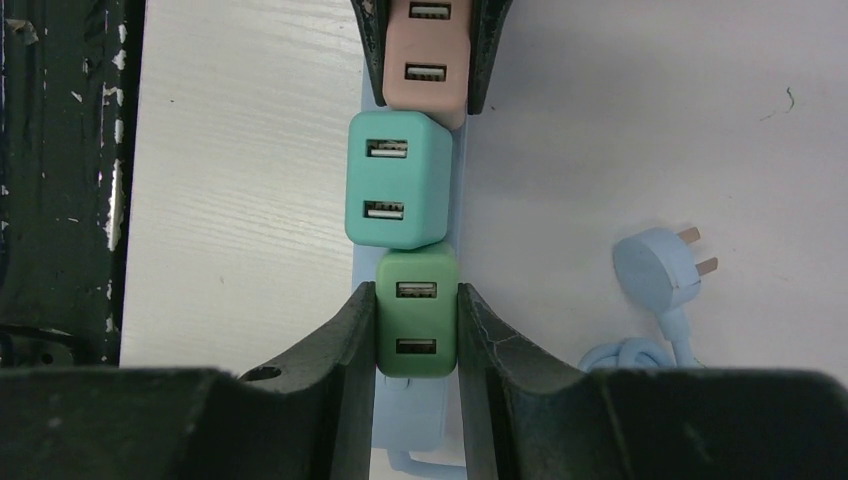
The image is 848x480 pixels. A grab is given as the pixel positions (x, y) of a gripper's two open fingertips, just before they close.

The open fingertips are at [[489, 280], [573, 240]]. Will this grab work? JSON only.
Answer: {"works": false, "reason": "misses"}

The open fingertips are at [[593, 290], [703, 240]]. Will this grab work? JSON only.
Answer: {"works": true}

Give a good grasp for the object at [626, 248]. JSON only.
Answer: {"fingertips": [[610, 305], [701, 266]]}

